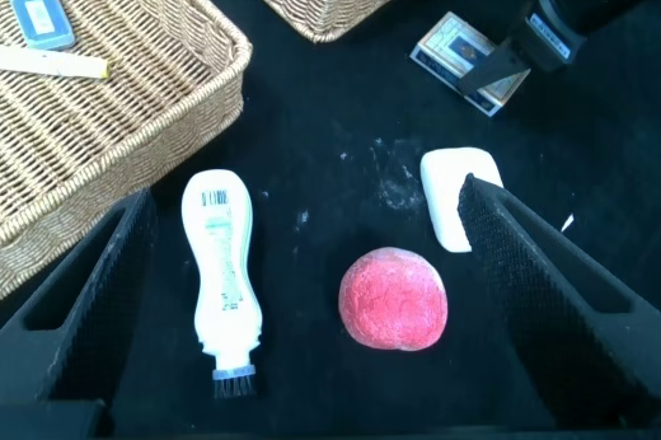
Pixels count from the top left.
how wide the red-pink peach seen at <393, 298> is in mm? Tell me briefly.
Looks like 67 millimeters.
What distance is the red-pink peach seen at <393, 298> from the camera at in mm? Tell me briefly.
Estimated at 243 millimeters.
Estimate how far from the lens the white brush-tipped bottle seen at <221, 281> is. (Unit: mm) Answer in a sentence.
I'd say 260 millimeters.
